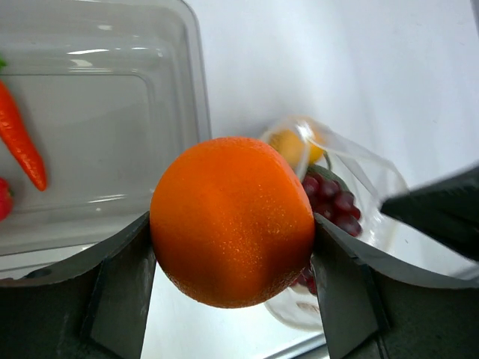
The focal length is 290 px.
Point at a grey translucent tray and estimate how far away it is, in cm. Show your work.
Position in the image: (150, 90)
Endpoints: (27, 127), (209, 127)
Span in pixels = 209 - 27 = 182 px
Physical span ~ 24.4 cm
Distance from the camera = focal length * physical span / span in pixels = 290 * 24.4 / 182 = 38.9 cm
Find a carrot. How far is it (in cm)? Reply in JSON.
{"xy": [22, 142], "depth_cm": 35.8}
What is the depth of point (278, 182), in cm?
11.5
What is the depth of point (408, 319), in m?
0.061
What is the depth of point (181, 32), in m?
0.379
